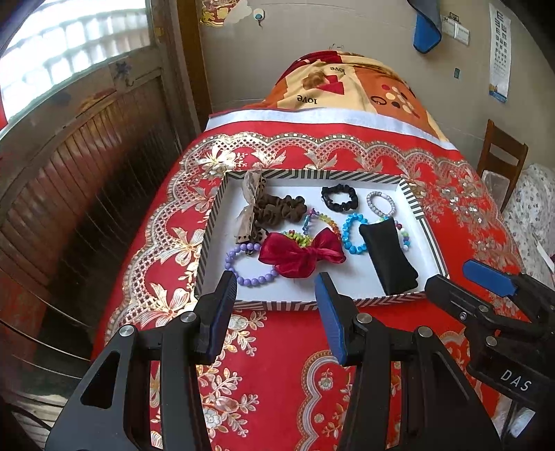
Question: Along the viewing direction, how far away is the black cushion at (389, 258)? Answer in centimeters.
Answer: Estimated at 24.6 cm.

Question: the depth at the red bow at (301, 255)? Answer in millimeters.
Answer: Roughly 246 mm from the viewpoint.

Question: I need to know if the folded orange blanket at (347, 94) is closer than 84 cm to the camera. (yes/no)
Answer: Yes

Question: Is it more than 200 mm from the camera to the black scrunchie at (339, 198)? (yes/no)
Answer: Yes

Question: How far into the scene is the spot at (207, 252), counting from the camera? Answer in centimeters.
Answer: Somewhere near 26.9 cm.

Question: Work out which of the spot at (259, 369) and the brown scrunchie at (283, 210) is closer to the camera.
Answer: The spot at (259, 369) is in front.

